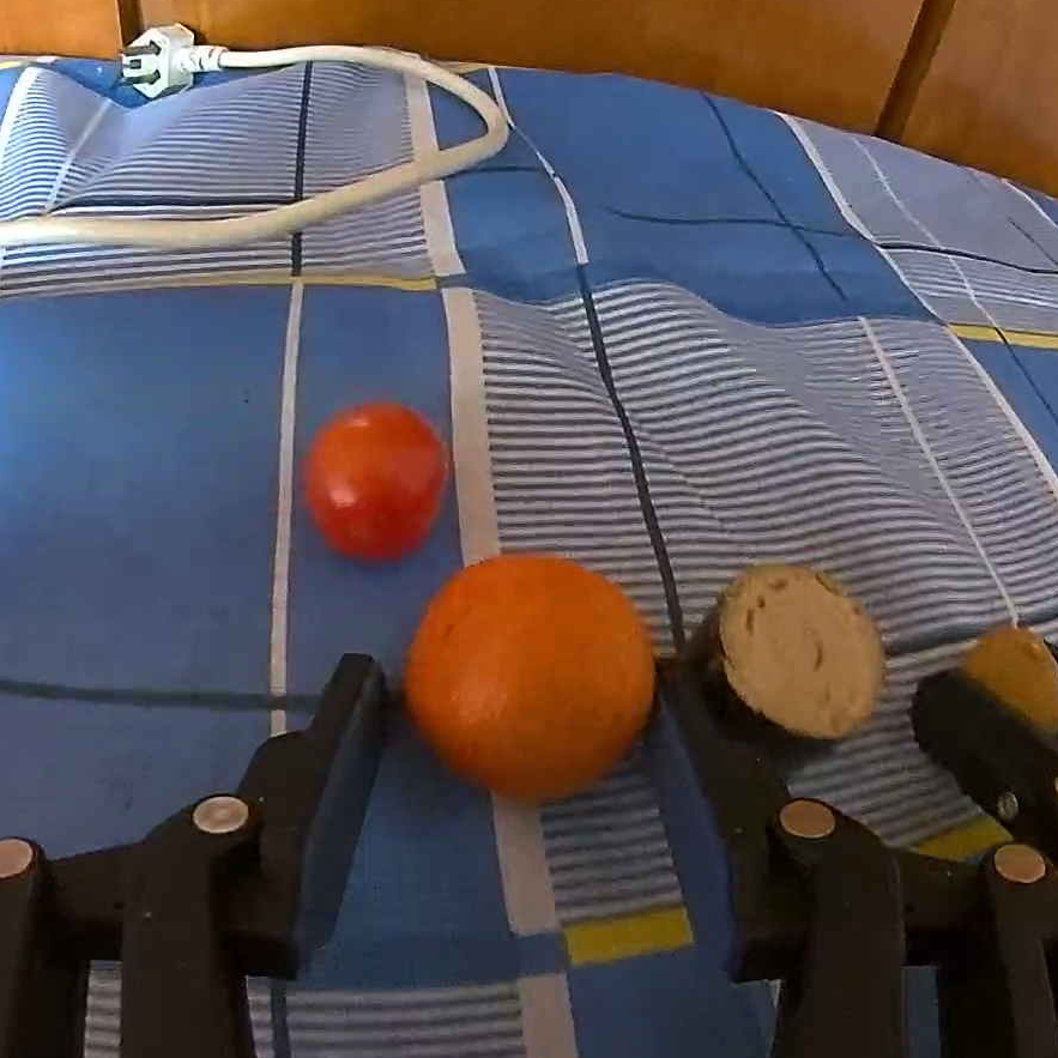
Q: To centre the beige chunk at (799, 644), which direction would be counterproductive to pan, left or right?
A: left
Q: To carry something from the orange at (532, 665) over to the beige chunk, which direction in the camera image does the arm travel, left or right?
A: right
